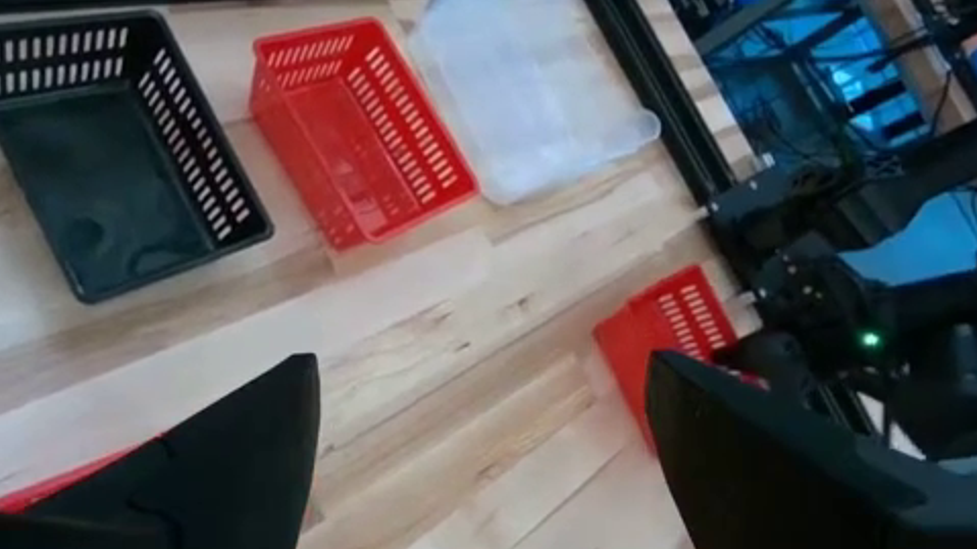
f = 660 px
can u tell if the black basket at <141, 198> is left or right of gripper
Answer:
Left.
If the end effector travels 20 cm straight along where it's pointed, does it stop short of the red basket at <360, 139>?
Answer:
Yes.
The black basket at <141, 198> — how far ahead of the fingertips along the approach axis?
Answer:
30 cm.
